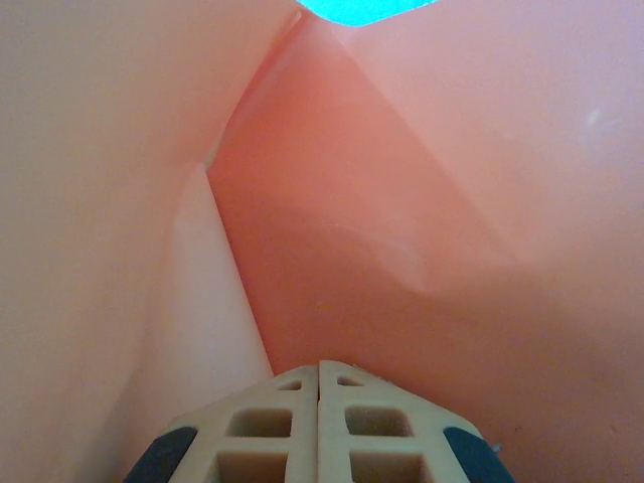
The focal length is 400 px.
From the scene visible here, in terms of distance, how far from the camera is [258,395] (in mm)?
75

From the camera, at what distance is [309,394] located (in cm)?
7.6

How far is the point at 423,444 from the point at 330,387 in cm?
2.3

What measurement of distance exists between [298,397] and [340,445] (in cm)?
1.6

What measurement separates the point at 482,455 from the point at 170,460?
0.045 meters

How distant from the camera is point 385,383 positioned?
8.0cm

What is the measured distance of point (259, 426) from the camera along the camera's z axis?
7.3cm

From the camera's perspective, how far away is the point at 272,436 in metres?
0.073

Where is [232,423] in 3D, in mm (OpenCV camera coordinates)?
(-15, 32, 68)

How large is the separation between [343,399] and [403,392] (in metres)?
0.012

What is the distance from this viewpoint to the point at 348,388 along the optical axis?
77 millimetres

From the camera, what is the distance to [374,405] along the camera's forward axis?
0.237 feet

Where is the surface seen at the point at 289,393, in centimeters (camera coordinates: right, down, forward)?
(-0.6, 3.0, 7.6)

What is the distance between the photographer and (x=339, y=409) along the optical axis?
0.229ft
